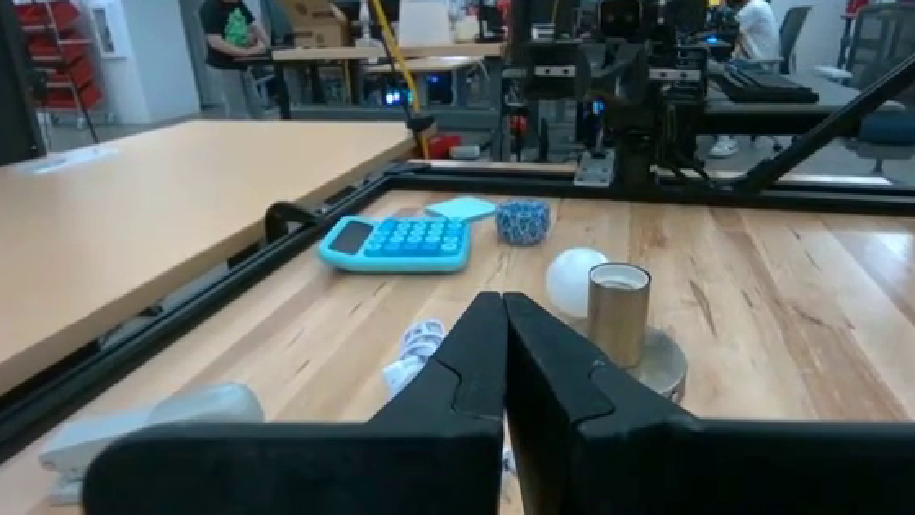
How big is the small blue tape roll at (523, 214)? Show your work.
Real span ≈ 5.7 cm
Edge pixels: (497, 222), (549, 222)
Span in the image = 549 − 497 = 52 px
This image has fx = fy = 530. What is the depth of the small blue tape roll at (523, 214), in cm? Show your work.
Depth = focal length × real span / span in the image = 530 × 5.7 / 52 = 58.1 cm
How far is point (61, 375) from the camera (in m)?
0.382
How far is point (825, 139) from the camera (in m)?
0.620
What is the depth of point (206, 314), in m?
0.477
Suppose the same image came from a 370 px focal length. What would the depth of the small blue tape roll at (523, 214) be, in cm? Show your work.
Depth = focal length × real span / span in the image = 370 × 5.7 / 52 = 40.6 cm
